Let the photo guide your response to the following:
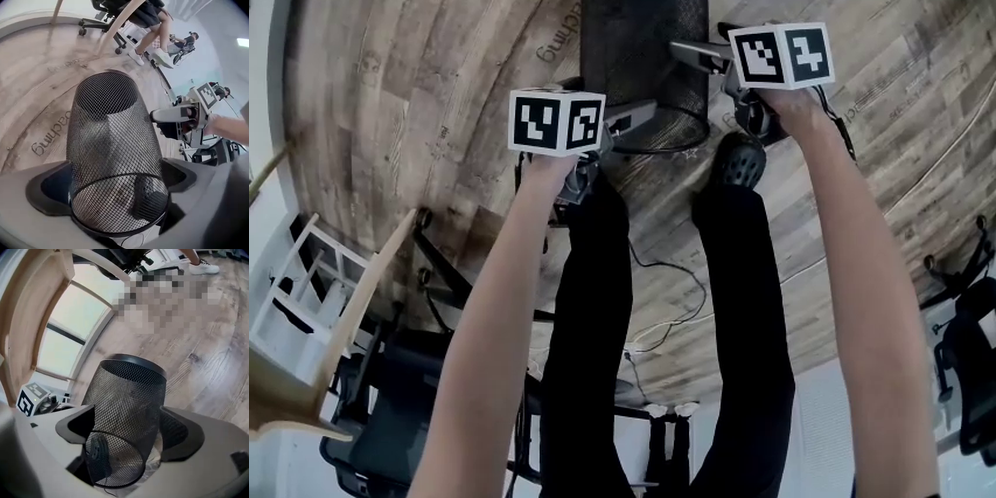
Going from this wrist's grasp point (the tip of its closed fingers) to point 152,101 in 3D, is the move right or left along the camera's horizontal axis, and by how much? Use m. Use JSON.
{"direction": "right", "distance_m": 0.300}

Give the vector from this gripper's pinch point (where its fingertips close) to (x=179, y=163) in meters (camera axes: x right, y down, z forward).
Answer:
(0.066, -0.008, -0.038)

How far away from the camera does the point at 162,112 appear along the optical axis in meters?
0.138

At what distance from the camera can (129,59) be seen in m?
0.713

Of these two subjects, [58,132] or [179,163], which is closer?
[179,163]

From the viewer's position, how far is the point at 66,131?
192 mm

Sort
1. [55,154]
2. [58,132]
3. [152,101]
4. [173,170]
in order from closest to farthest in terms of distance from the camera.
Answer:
[173,170], [55,154], [58,132], [152,101]

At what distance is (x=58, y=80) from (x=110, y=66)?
0.364m

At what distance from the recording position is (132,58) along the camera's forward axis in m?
0.802

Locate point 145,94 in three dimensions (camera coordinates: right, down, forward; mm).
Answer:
(214, -288, 684)

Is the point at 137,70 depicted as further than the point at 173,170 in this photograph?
Yes

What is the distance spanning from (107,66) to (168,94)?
2.069 meters

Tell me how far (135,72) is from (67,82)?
0.686 meters

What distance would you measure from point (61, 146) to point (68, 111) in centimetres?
11.8

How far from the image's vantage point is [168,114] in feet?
0.442

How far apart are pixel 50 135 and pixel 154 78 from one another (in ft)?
5.339

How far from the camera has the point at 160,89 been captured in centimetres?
129.2

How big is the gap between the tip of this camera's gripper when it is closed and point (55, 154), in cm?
20.5

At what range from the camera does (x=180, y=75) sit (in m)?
2.130

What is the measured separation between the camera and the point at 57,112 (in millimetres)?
181

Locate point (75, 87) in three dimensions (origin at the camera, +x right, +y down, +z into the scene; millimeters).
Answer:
(-195, -151, 239)

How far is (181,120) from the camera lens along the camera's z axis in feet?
0.422

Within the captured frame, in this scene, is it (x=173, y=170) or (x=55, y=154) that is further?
(x=55, y=154)

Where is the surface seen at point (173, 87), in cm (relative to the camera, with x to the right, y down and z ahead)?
(208.9, -153.3, 262.0)

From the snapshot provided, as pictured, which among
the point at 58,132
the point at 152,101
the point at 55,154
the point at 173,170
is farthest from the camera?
the point at 152,101

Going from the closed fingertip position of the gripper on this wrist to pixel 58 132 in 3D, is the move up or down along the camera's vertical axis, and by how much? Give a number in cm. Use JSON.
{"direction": "up", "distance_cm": 3.0}

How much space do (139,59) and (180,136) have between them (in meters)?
1.119
